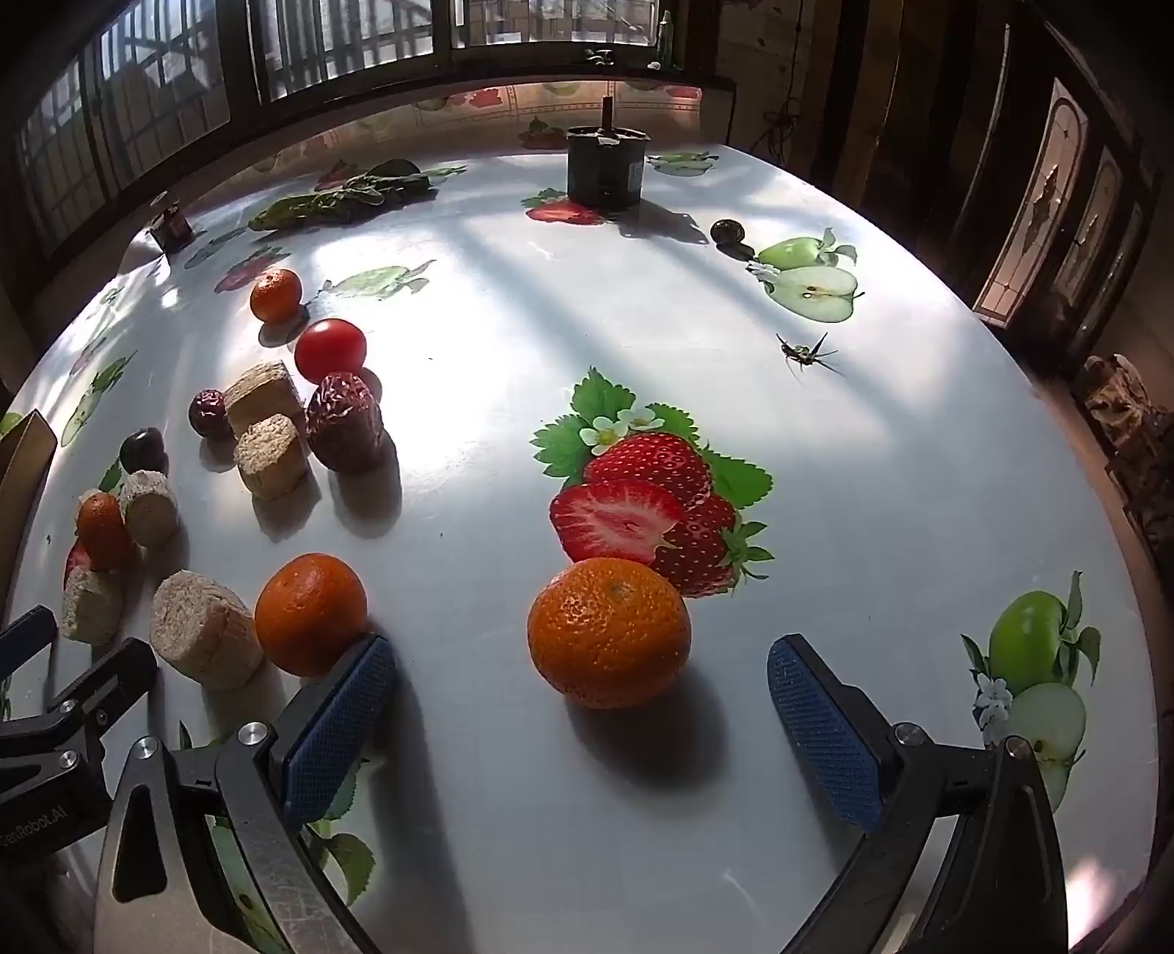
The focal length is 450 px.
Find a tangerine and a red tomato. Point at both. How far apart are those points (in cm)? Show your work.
Tangerine: at (609, 634), depth ~ 8.8 cm
Red tomato: at (328, 346), depth ~ 15.4 cm
Gap across the image ~ 14.1 cm
Depth gap = 15.4 - 8.8 = 6.6 cm
Straight-line distance = sqrt(gap across the image**2 + depth gap**2) = sqrt(14.1**2 + 6.6**2) = 15.6 cm
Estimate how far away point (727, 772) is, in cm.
9.6
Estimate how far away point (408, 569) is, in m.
0.127
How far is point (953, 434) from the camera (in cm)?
14.8
